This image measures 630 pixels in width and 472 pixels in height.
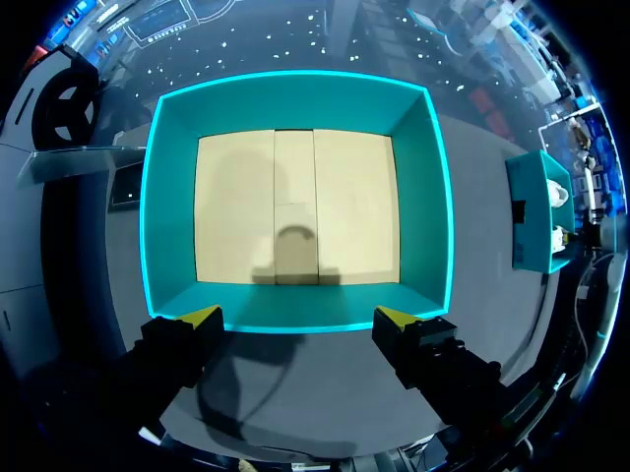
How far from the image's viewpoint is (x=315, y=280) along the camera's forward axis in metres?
0.331

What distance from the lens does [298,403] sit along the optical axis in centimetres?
33.9

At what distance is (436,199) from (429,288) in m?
0.119

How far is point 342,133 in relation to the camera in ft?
1.074

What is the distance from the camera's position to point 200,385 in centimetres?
33.3

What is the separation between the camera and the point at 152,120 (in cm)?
32.0

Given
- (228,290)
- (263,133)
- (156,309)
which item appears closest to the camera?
(156,309)

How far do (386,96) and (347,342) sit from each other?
15.94 inches

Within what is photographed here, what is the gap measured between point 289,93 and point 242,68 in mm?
227

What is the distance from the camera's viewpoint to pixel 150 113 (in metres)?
0.318

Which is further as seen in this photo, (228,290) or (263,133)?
(263,133)

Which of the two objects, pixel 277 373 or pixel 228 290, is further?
pixel 277 373

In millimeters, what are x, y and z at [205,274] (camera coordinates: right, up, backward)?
(-178, -68, -326)

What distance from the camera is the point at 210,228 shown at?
32.5cm

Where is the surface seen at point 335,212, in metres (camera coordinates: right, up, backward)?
(0.043, 0.036, -0.331)

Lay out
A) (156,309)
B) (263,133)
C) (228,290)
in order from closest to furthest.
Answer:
(156,309), (228,290), (263,133)

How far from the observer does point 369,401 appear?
1.133ft

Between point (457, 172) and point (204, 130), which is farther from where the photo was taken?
point (457, 172)

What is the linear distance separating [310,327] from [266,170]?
0.813 feet

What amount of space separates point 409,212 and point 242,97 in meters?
0.300

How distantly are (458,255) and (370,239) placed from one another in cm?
20.8

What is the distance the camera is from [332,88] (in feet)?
0.722

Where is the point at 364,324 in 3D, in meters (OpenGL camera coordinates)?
(0.059, -0.094, -0.199)
